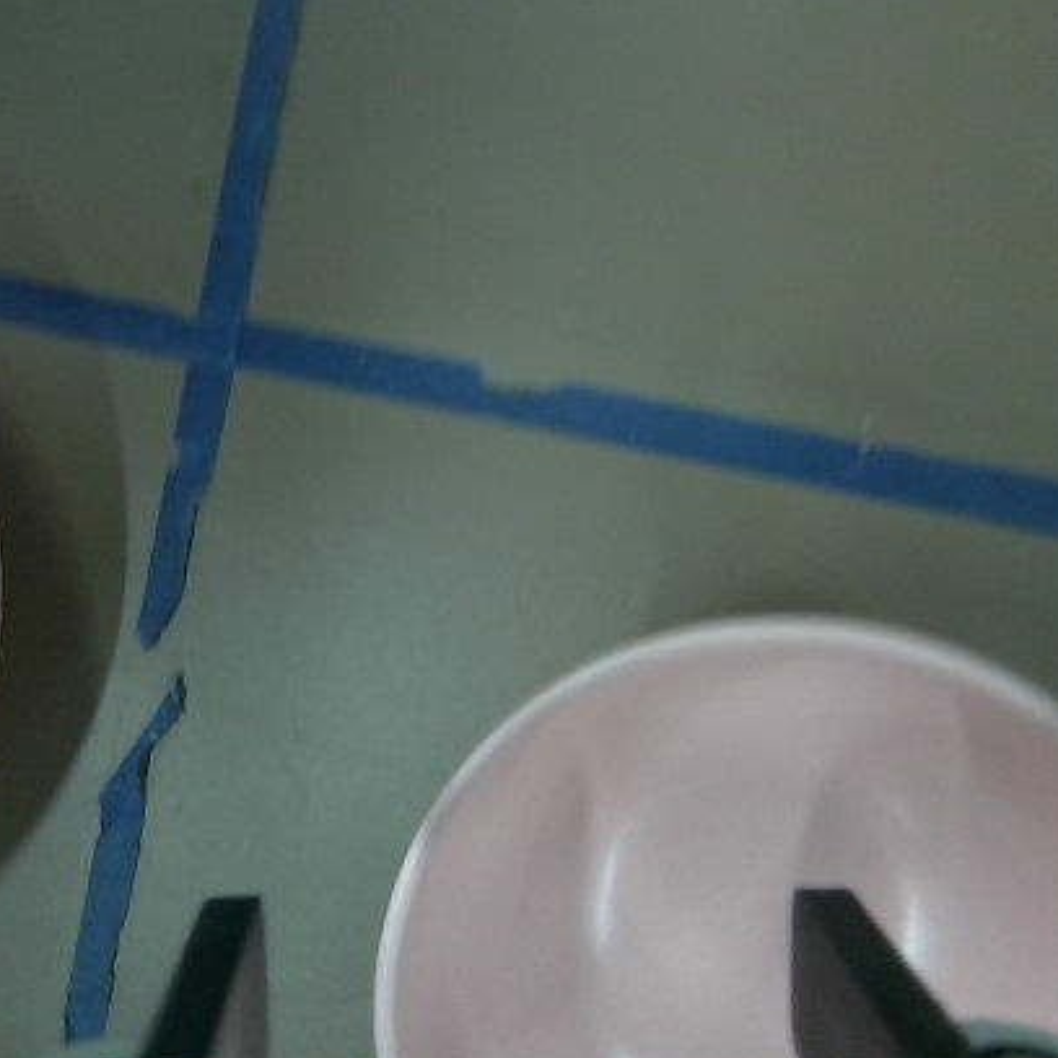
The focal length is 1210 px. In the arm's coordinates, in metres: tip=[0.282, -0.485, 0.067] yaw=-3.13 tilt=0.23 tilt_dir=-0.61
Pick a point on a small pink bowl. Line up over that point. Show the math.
Small pink bowl: at (582, 952)
Where the gripper would land: (567, 837)
Error right in the picture ~ 0.002 m
Error up in the picture ~ -0.022 m
Picture right, in the arm's axes = (cos(yaw), sin(yaw)) = (cos(-3.13), sin(-3.13)) = (-1.000, -0.012)
Picture up, in the arm's axes = (-sin(yaw), cos(yaw)) = (0.012, -1.000)
Move = error right * picture right + error up * picture up = 0.002 * (-1.000, -0.012) + (-0.022) * (0.012, -1.000) = (-0.002, 0.022) m
Goal = tip + move = (0.282, -0.485) + (-0.002, 0.022) = (0.280, -0.463) m
Length of the move = sqrt((-0.002)**2 + 0.022**2) = 0.022 m
Lined up before moving (within 0.02 m)? 0.022 >= 0.02, so no
